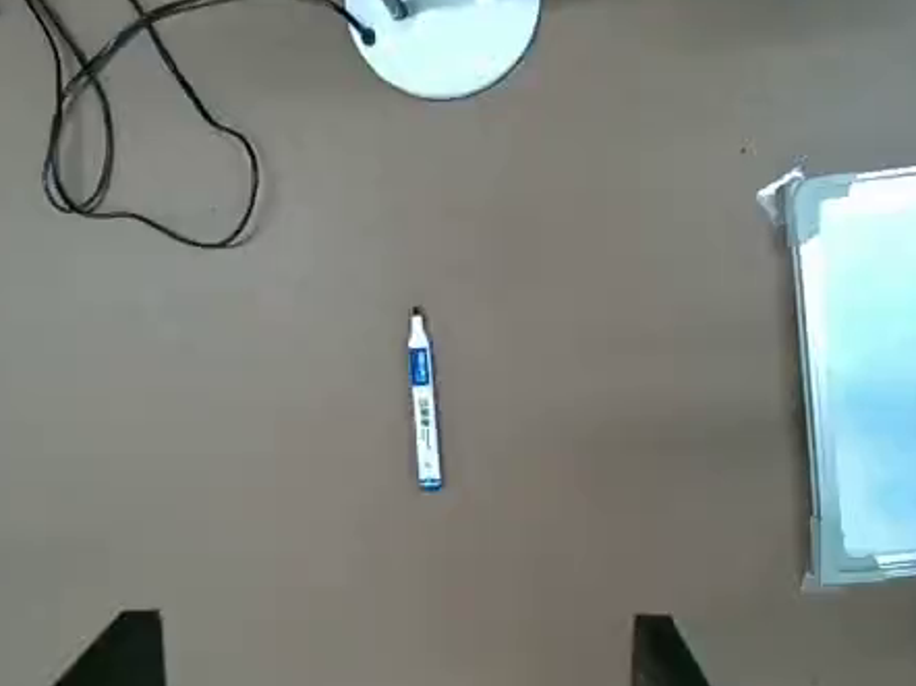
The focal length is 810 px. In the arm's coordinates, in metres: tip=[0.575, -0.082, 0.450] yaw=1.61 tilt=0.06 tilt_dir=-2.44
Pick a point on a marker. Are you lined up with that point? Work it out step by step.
Marker: pixel (421, 345)
Going straight down, the gripper lands at: (468, 388)
Gap right in the picture ≈ -0.034 m
Gap up in the picture ≈ 0.033 m
Picture right, in the arm's axes = (cos(yaw), sin(yaw)) = (cos(1.61), sin(1.61)) = (-0.039, 0.999)
Picture up, in the arm's axes = (-sin(yaw), cos(yaw)) = (-0.999, -0.039)
Move = gap right × picture right + gap up × picture up = -0.034 × (-0.039, 0.999) + 0.033 × (-0.999, -0.039) = (-0.032, -0.035) m
Target = tip + move = (0.575, -0.082) + (-0.032, -0.035) = (0.543, -0.117) m
Length of the move = √((-0.032)² + (-0.035)²) = 0.047 m
Lined up (within 0.02 m)? 0.047 ≥ 0.02, so no
